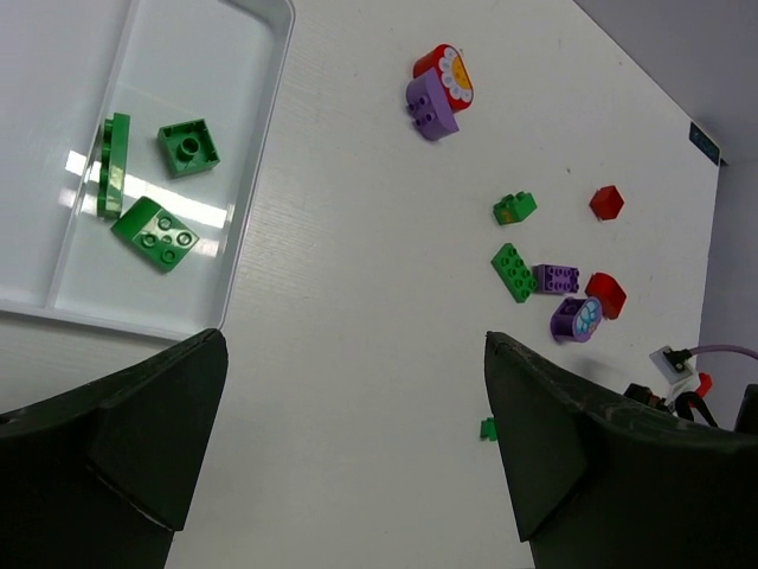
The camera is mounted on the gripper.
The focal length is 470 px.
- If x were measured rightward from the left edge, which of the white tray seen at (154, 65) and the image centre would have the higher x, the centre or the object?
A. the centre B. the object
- A
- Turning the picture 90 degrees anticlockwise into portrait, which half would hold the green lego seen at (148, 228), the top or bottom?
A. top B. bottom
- B
